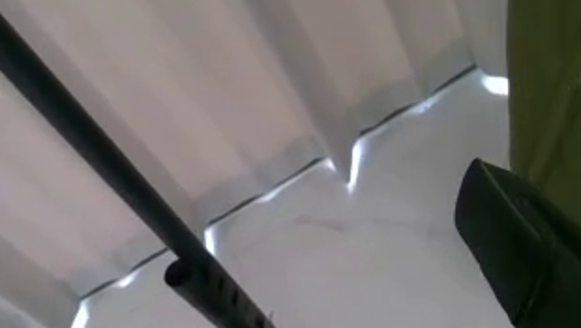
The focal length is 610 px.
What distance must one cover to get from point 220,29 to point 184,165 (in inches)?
13.41

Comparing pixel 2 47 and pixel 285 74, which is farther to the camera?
pixel 285 74

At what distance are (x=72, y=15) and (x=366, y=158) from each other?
28.87 inches

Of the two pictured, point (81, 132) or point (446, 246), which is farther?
point (446, 246)

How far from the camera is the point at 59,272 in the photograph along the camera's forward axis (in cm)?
142.8

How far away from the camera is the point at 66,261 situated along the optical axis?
1415mm

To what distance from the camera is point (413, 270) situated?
1.233 m

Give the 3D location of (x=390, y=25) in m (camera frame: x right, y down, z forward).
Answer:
(0.196, -0.282, 1.324)

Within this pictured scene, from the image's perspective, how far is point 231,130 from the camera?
1350 millimetres

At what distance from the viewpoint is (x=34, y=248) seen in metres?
1.353

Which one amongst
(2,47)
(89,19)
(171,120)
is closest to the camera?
(2,47)

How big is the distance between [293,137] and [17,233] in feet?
2.187

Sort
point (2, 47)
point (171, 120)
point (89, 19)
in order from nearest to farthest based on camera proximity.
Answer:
point (2, 47)
point (89, 19)
point (171, 120)

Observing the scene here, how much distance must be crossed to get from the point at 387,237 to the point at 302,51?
1.366ft

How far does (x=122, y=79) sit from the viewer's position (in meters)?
1.177

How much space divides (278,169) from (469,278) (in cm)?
49.5

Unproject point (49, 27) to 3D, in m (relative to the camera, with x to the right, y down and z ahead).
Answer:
(-0.435, -0.250, 1.059)

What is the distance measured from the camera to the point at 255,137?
1384mm

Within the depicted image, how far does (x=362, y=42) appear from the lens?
1.329m

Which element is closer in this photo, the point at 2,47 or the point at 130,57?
the point at 2,47

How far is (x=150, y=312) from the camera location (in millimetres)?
1407

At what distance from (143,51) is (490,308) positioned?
782mm

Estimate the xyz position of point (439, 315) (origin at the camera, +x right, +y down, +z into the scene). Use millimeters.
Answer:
(263, 278, 1159)
